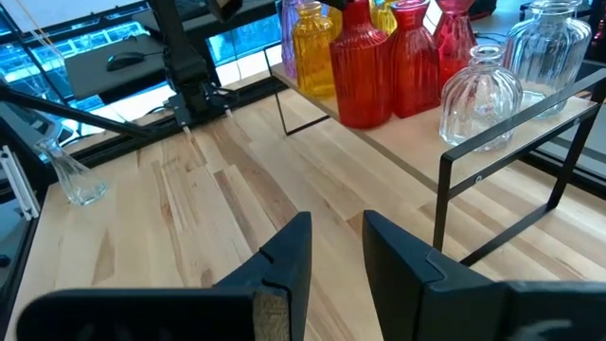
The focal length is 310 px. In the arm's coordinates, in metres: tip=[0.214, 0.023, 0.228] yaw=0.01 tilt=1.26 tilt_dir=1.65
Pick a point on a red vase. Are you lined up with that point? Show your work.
Red vase: pixel (358, 47)
Spot straight below the gripper: below the picture
Error right in the picture ≈ 0.034 m
Error up in the picture ≈ 0.236 m
Picture right, in the arm's axes = (cos(yaw), sin(yaw)) = (cos(0.01), sin(0.01)) = (1.000, 0.010)
Picture up, in the arm's axes = (-sin(yaw), cos(yaw)) = (-0.010, 1.000)
Move = error right × picture right + error up × picture up = 0.034 × (1.000, 0.010) + 0.236 × (-0.010, 1.000) = (0.032, 0.236) m
New position = tip + move = (0.214, 0.023) + (0.032, 0.236) = (0.246, 0.259) m
Length of the move = √(0.032² + 0.236²) = 0.238 m
Lined up (within 0.02 m)? 0.238 ≥ 0.02, so no
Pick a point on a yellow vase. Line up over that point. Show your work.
Yellow vase: pixel (312, 31)
Spot straight below the gripper: below the picture
Error right in the picture ≈ -0.009 m
Error up in the picture ≈ 0.322 m
Picture right, in the arm's axes = (cos(yaw), sin(yaw)) = (cos(0.01), sin(0.01)) = (1.000, 0.010)
Picture up, in the arm's axes = (-sin(yaw), cos(yaw)) = (-0.010, 1.000)
Move = error right × picture right + error up × picture up = -0.009 × (1.000, 0.010) + 0.322 × (-0.010, 1.000) = (-0.012, 0.322) m
New position = tip + move = (0.214, 0.023) + (-0.012, 0.322) = (0.202, 0.345) m
Length of the move = √((-0.012)² + 0.322²) = 0.322 m
Lined up to begin with (within 0.02 m)? 0.322 ≥ 0.02, so no
